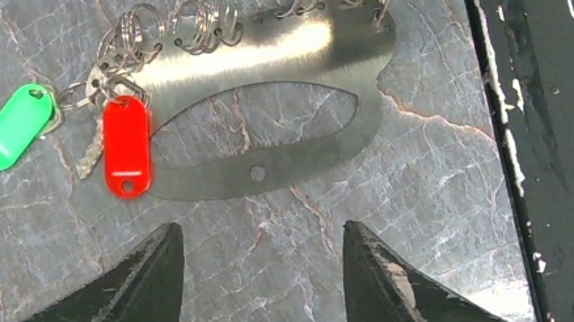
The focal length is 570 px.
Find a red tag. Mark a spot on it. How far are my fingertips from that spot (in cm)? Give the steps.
Where the fingertips would meet: pixel (261, 236), depth ≈ 14.9 cm
Red tag: pixel (126, 118), depth ≈ 26.7 cm
Forward = object depth - fingertip depth = 26.7 - 14.9 = 11.8 cm
Right of the fingertips ≈ -6.5 cm
Down from the fingertips ≈ -4.1 cm
Straight-line distance = √(forward² + right² + down²) = √(11.8² + (-6.5)² + (-4.1)²) = 14.1 cm
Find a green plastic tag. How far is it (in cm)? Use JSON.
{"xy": [21, 118], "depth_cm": 27.6}
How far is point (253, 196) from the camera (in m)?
0.263
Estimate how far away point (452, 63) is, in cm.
25.5
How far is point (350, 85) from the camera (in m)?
0.259
